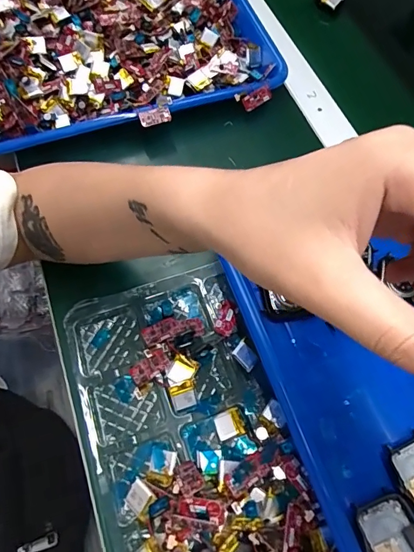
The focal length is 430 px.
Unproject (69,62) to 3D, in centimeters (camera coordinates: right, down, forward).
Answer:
(-14.4, -22.4, 42.8)

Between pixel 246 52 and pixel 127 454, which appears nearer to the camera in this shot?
pixel 127 454

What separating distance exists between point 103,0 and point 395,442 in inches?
20.51

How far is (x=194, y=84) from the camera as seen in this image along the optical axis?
1.383 ft

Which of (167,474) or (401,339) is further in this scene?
(167,474)

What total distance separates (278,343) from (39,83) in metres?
0.345

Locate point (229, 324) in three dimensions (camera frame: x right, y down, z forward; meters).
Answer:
(0.017, 0.036, 0.339)

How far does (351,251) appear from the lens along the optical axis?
13.9 cm

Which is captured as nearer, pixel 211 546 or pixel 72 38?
pixel 211 546

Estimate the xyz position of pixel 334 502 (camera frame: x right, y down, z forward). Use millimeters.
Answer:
(82, 146, 297)

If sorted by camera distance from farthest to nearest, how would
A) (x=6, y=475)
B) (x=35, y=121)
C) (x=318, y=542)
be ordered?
1. (x=35, y=121)
2. (x=6, y=475)
3. (x=318, y=542)

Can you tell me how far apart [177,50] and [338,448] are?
1.270 feet

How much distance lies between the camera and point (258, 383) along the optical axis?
32.9cm

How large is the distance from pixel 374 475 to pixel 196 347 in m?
0.146

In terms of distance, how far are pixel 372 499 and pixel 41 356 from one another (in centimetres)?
37.1

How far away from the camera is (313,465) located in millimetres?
309

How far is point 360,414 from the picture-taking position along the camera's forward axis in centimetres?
31.6

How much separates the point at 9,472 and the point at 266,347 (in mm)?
231

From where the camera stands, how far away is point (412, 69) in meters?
1.462

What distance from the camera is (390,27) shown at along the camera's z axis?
4.565 feet

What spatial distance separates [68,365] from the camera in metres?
0.324

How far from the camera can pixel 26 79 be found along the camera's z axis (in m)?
0.414

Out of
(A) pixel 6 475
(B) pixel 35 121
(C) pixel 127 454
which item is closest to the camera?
(C) pixel 127 454
